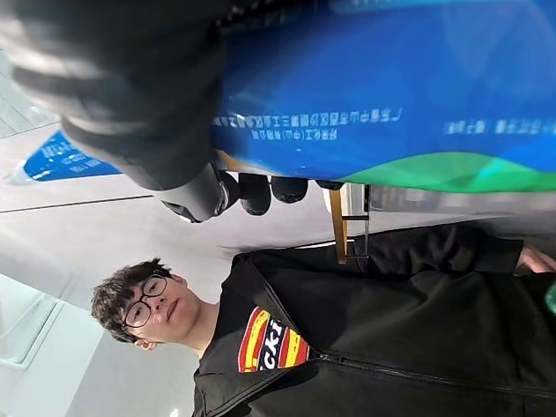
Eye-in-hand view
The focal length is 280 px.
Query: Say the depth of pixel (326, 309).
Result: about 428 millimetres
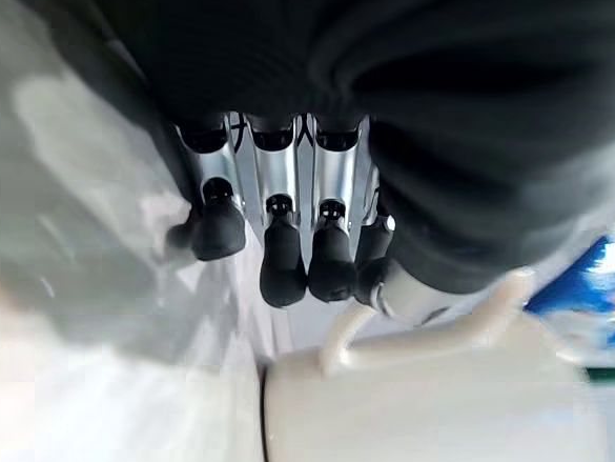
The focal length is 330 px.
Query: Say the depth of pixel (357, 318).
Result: about 143 millimetres
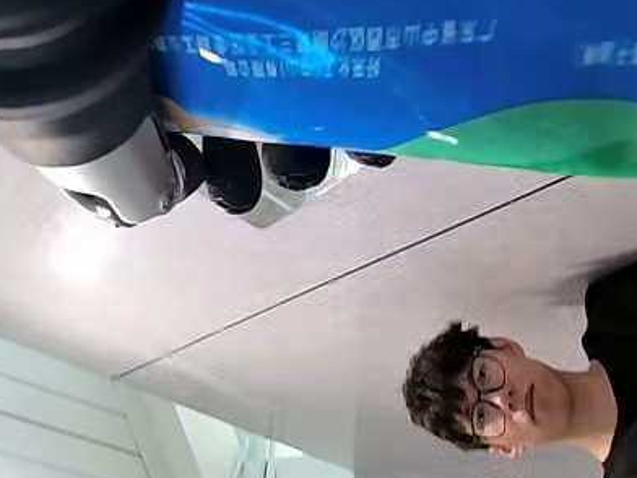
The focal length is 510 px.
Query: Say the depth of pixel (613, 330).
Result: about 734 millimetres
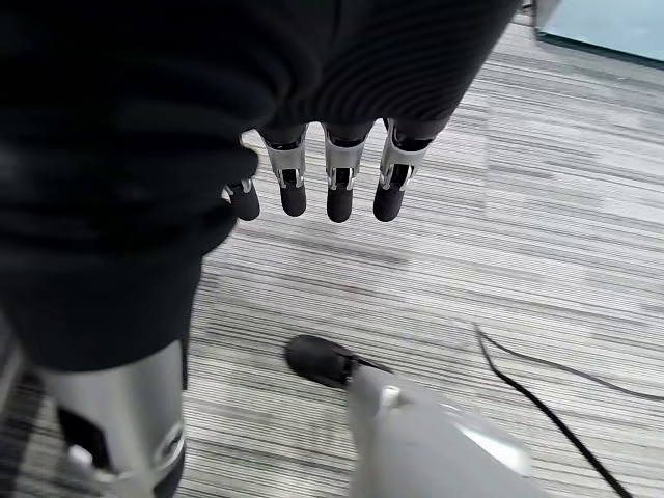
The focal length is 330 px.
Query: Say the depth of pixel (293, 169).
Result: about 155 millimetres
